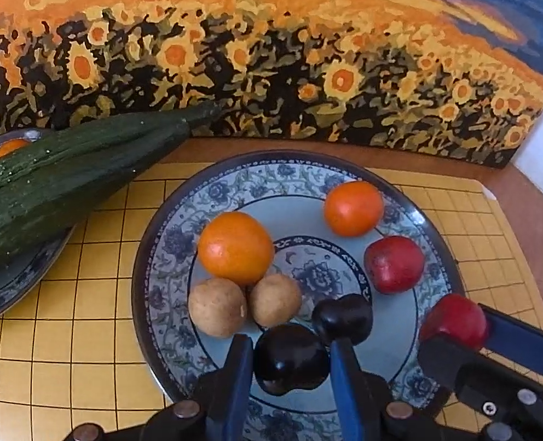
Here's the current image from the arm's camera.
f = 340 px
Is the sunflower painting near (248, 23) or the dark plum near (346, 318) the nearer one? the dark plum
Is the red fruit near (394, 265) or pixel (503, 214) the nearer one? the red fruit near (394, 265)
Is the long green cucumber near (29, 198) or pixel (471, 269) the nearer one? the long green cucumber near (29, 198)
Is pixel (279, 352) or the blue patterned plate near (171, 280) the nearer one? pixel (279, 352)
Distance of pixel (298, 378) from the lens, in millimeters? 107 mm
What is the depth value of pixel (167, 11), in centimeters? 16.2 cm
